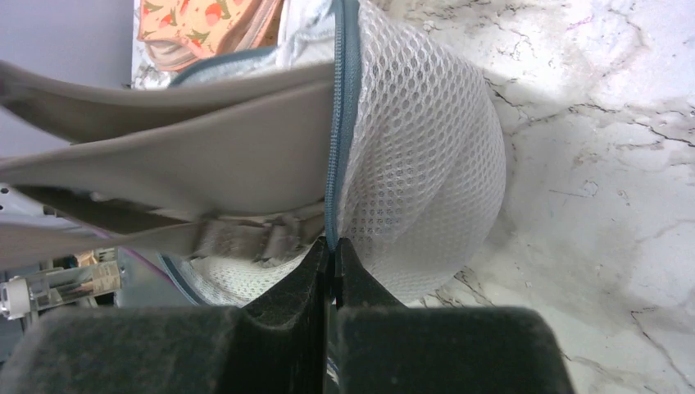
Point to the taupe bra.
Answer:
[180, 164]

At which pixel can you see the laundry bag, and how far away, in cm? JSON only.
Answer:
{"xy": [418, 164], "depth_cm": 14.4}

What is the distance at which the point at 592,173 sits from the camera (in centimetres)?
16.6

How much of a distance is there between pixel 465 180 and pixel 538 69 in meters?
0.07

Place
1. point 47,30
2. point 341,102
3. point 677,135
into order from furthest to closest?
point 47,30, point 677,135, point 341,102

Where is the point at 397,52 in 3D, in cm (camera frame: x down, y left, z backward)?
(-5.4, -1.7, -13.0)

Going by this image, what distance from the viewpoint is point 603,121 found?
16.1 cm

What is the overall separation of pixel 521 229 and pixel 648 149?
0.216ft

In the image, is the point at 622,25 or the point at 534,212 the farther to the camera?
the point at 534,212

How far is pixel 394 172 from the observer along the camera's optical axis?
143 mm

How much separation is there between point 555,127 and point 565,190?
31 millimetres

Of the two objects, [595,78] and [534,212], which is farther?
[534,212]

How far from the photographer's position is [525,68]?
0.18 meters

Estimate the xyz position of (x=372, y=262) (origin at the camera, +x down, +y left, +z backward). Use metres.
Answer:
(0.028, -0.010, -0.158)

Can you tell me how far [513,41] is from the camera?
0.604 ft

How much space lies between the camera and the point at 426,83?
0.14m

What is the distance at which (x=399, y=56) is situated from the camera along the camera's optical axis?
0.13 metres

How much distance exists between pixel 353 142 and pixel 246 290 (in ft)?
0.32

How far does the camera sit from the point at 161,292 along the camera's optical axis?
0.63 m
